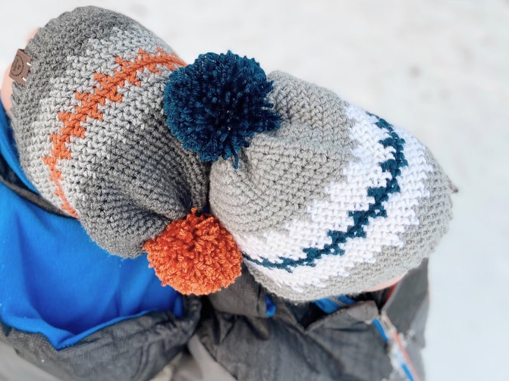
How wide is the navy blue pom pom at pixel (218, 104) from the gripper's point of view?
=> 9.8 centimetres.
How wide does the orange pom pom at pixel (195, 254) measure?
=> 8.7 centimetres.
